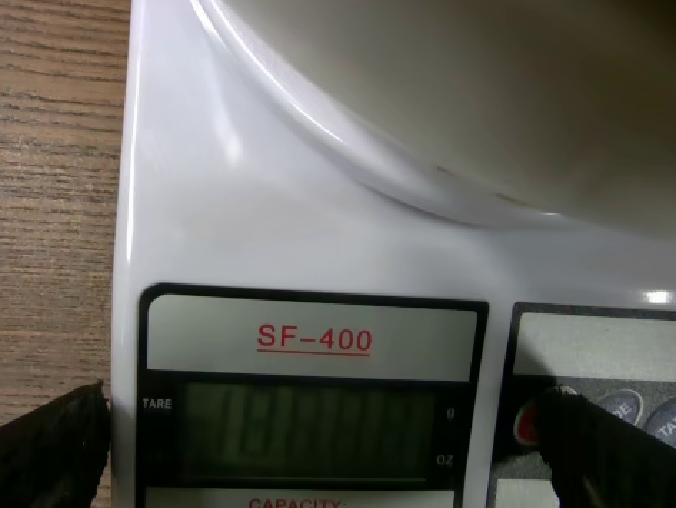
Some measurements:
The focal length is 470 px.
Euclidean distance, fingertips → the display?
5 millimeters.
